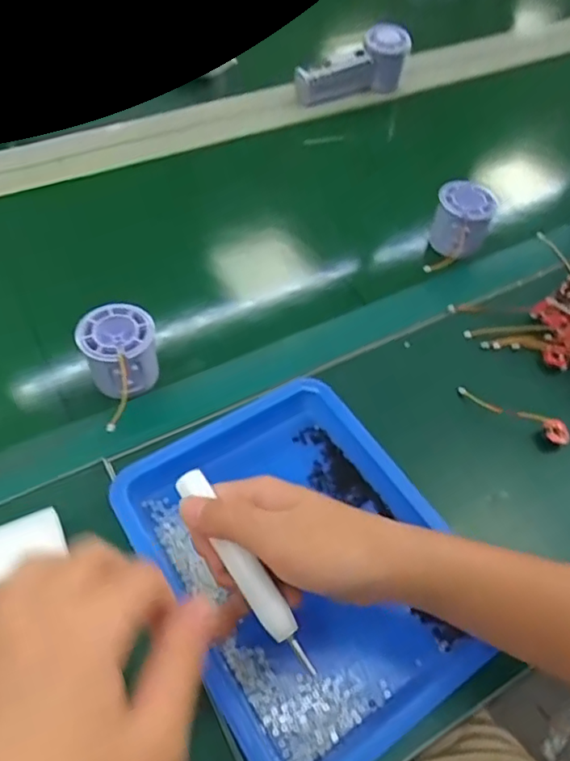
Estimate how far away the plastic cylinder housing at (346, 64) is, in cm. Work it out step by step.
Endpoints: (294, 71), (410, 51)
Real span: about 15.0 cm
Span in pixels = sqrt((410 - 294)^2 + (71 - 51)^2) = 118 px
Focal length: about 580 px
Distance from the camera = focal length * real span / span in pixels = 580 * 15.0 / 118 = 73.7 cm
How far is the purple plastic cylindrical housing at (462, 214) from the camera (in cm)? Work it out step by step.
Endpoints: (472, 182), (454, 257)
Real span: about 7.6 cm
Span in pixels = sqrt((472 - 454)^2 + (257 - 182)^2) = 77 px
Distance from the camera = focal length * real span / span in pixels = 580 * 7.6 / 77 = 57.2 cm
